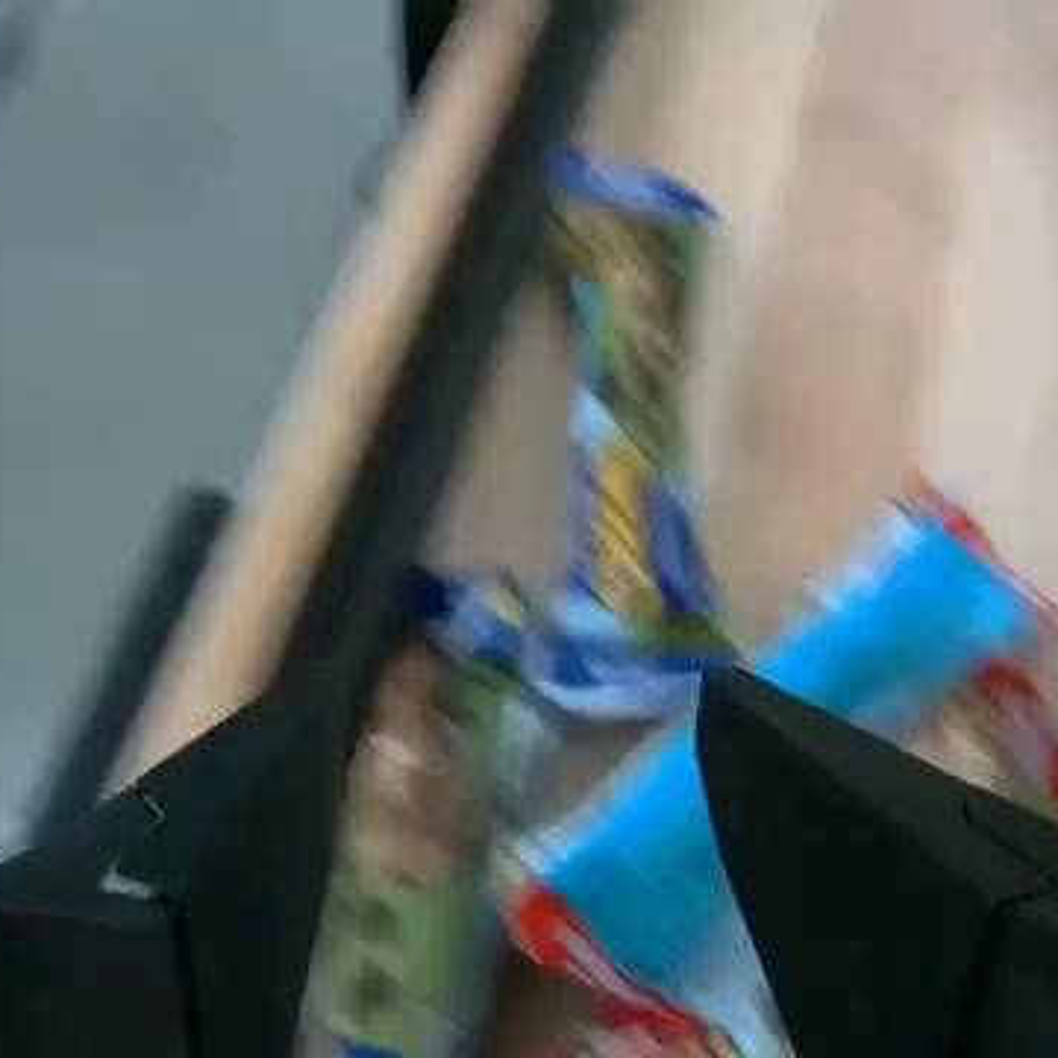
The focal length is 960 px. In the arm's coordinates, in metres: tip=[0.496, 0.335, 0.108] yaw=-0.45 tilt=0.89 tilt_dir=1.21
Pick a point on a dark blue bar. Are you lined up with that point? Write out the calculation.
Dark blue bar: pixel (627, 412)
Going straight down, the gripper lands at: (537, 825)
Offset right in the picture ≈ 0.022 m
Offset up in the picture ≈ 0.076 m
Picture right, in the arm's axes = (cos(yaw), sin(yaw)) = (cos(-0.45), sin(-0.45)) = (0.900, -0.435)
Picture up, in the arm's axes = (-sin(yaw), cos(yaw)) = (0.435, 0.900)
Move = offset right * picture right + offset up * picture up = 0.022 * (0.900, -0.435) + 0.076 * (0.435, 0.900) = (0.053, 0.059) m
Goal = tip + move = (0.496, 0.335) + (0.053, 0.059) = (0.549, 0.394) m
Length of the move = sqrt(0.053^2 + 0.059^2) = 0.079 m
Lined up (within 0.02 m)? 0.079 >= 0.02, so no
